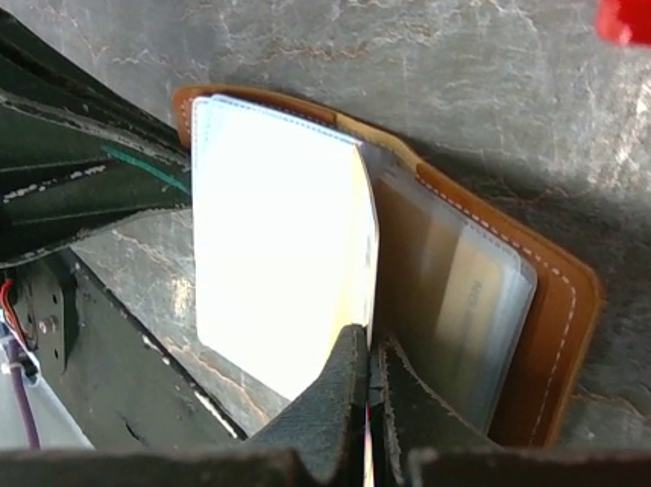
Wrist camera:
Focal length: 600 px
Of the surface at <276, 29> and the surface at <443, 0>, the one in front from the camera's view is the surface at <443, 0>.
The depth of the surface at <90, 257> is 329mm.
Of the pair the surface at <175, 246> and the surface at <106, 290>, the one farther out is the surface at <106, 290>.
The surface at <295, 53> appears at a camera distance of 183mm.
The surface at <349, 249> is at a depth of 170mm.
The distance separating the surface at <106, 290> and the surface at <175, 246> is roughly 83mm.
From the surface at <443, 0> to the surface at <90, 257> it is 251mm.
